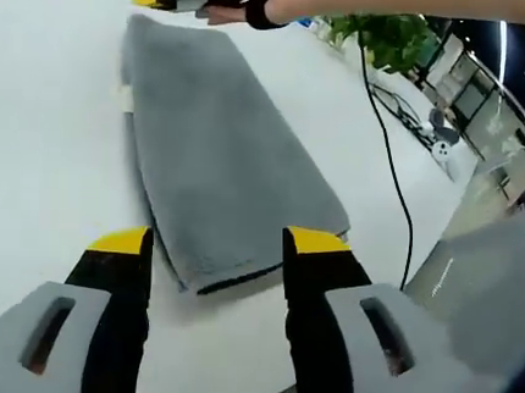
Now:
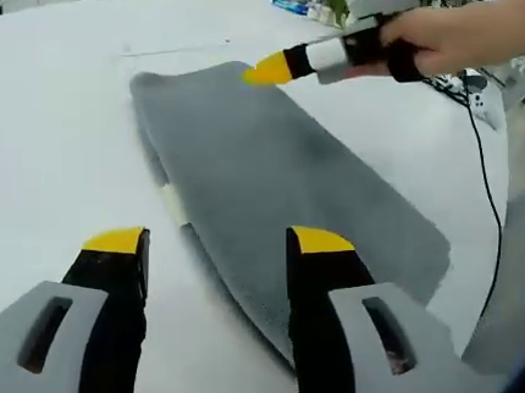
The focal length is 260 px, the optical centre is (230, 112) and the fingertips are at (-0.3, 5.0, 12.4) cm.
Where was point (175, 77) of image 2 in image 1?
[165, 26]
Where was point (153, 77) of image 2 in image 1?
[146, 20]
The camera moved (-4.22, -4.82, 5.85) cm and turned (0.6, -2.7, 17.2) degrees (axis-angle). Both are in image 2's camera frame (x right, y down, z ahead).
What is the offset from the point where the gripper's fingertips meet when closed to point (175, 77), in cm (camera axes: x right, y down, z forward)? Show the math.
Same point in image 1: (165, 26)
Lens distortion: too large to triangulate
Estimated depth ≈ 35.0 cm
Right of the camera ≈ -7.6 cm
Down from the camera ≈ -4.9 cm
From the fingertips = (right, down, depth) − fingertips = (-7.6, -4.9, 35.0) − (-0.3, 5.0, 12.4) = (-7.3, -9.9, 22.6) cm
Between the fingers? no
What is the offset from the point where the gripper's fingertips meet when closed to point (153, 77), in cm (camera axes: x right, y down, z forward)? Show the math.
Same point in image 1: (146, 20)
Lens distortion: too large to triangulate
Estimated depth ≈ 34.0 cm
Right of the camera ≈ -10.5 cm
Down from the camera ≈ -4.8 cm
From the fingertips = (right, down, depth) − fingertips = (-10.5, -4.8, 34.0) − (-0.3, 5.0, 12.4) = (-10.2, -9.8, 21.6) cm
Between the fingers? no
